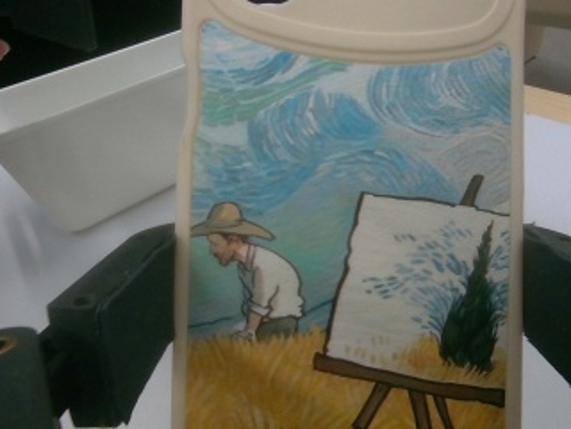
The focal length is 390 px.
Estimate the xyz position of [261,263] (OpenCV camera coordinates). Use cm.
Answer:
(-0.5, 1.0, 7.7)

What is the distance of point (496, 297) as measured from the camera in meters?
0.074

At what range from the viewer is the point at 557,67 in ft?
5.863

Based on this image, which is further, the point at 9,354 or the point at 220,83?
the point at 220,83

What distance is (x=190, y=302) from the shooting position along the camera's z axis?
8.1 cm

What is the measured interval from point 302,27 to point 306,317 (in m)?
0.058

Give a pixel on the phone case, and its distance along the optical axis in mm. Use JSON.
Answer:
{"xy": [345, 195], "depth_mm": 76}

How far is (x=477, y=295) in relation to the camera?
0.073 meters

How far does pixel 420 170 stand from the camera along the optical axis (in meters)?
0.075

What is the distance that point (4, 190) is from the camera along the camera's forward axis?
38.9 centimetres

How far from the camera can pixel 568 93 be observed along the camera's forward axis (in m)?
1.597

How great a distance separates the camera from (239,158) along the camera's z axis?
0.078 meters

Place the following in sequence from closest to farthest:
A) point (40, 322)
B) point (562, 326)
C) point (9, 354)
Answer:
point (9, 354)
point (562, 326)
point (40, 322)

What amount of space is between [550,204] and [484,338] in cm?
23.6

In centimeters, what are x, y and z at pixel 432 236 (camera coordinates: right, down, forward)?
(2.9, 0.4, 7.4)

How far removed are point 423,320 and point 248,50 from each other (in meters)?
0.064

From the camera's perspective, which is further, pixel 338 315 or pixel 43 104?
pixel 43 104

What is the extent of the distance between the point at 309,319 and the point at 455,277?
30 millimetres
